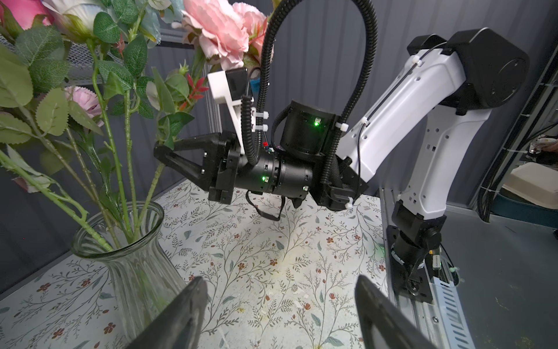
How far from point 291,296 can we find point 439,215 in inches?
12.77

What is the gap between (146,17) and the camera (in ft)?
0.94

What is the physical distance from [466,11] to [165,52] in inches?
32.94

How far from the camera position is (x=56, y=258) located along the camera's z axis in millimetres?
455

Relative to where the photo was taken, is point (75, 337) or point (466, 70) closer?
point (466, 70)

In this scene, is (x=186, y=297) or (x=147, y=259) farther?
(x=147, y=259)

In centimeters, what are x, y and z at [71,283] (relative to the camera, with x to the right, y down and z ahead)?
(-43.3, 21.4, 40.6)

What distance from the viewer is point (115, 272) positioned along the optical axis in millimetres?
238

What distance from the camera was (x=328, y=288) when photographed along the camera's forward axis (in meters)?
0.41

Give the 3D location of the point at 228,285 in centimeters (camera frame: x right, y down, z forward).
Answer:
(-10.6, 21.9, 41.2)

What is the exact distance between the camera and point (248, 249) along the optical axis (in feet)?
1.61

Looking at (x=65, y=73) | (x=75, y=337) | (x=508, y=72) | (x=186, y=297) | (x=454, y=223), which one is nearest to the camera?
(x=186, y=297)

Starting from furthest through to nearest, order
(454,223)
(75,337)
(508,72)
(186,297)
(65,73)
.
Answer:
1. (454,223)
2. (75,337)
3. (508,72)
4. (65,73)
5. (186,297)

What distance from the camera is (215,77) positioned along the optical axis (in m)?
0.20

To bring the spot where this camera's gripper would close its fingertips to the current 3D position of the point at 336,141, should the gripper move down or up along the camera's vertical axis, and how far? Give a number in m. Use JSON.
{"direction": "up", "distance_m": 0.090}

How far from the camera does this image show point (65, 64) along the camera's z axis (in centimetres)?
22.2

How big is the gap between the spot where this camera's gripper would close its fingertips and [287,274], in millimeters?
376

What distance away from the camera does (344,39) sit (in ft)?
1.96

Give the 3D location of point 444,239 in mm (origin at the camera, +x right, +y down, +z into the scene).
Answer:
(455, 168, 536)

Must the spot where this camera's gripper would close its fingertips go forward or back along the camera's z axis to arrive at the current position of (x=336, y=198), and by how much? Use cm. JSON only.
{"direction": "forward", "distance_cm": 17.1}

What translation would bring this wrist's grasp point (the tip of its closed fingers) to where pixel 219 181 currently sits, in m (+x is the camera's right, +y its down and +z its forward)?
(-0.069, -0.043, 0.129)

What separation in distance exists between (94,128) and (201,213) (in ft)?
1.33

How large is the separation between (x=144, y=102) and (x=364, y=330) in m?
0.35

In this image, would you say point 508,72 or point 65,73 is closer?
point 65,73

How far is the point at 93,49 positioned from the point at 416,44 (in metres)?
0.44

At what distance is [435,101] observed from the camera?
259 millimetres

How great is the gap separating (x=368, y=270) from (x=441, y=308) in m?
0.14
